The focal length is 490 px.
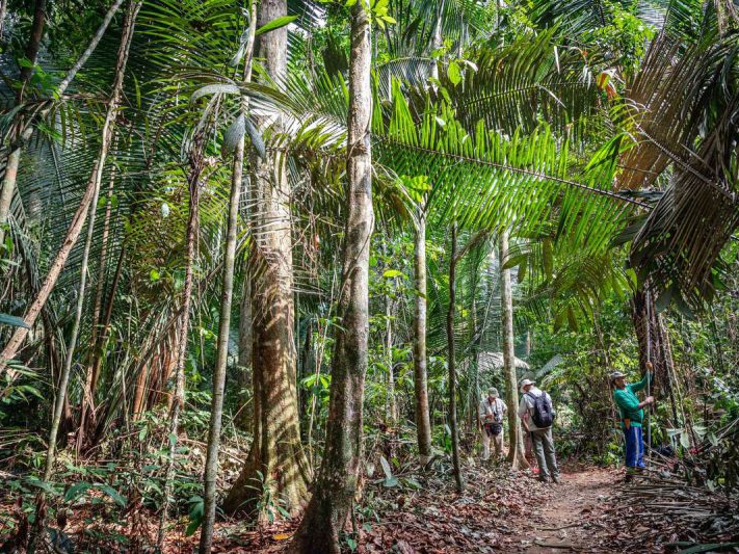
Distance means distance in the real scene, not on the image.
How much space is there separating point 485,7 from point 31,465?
1004cm

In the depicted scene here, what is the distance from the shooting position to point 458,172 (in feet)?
14.4

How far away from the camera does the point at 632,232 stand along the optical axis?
3.51 meters

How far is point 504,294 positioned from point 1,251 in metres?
7.44

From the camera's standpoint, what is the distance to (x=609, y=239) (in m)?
4.03

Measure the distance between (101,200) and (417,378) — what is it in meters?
4.06

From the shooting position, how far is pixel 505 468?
26.6 ft

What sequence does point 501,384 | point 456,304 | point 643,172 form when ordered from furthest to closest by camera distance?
point 501,384 → point 456,304 → point 643,172

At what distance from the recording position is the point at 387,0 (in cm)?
313

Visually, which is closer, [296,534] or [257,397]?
[296,534]

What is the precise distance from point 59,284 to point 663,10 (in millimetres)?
8180

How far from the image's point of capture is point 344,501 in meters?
2.59

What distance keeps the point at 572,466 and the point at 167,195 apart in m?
10.6

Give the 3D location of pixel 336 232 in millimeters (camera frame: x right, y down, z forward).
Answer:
(-285, -381, 4149)

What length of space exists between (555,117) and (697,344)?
173 inches

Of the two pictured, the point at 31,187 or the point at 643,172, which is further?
the point at 31,187

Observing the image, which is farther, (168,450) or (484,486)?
(484,486)

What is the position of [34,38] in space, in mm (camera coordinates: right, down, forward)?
(-2157, -1533, 3105)

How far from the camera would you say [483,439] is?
31.9ft

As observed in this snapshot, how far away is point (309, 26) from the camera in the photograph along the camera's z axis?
27.4ft

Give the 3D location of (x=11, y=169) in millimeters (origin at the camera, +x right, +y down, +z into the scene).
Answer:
(-2131, -638, 2869)

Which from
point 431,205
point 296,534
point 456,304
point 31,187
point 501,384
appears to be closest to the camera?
point 296,534

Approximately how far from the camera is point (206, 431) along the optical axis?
17.7 ft
